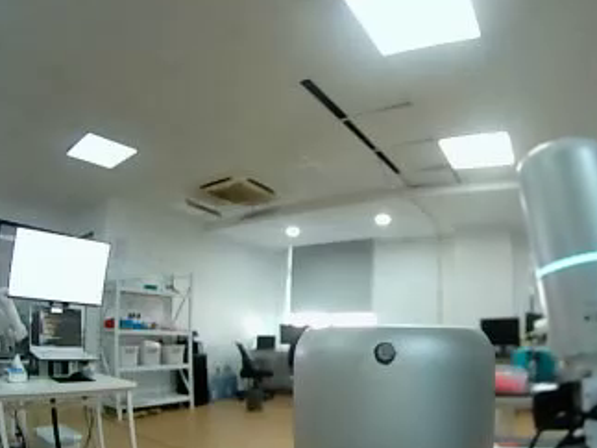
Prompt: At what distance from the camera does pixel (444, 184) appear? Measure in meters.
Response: about 4.07m

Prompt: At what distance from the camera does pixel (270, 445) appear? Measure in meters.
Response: about 3.06m

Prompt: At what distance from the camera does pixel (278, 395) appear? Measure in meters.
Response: about 5.29m

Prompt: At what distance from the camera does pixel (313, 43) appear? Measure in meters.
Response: about 2.24m

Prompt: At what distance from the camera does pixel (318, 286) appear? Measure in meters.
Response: about 5.76m

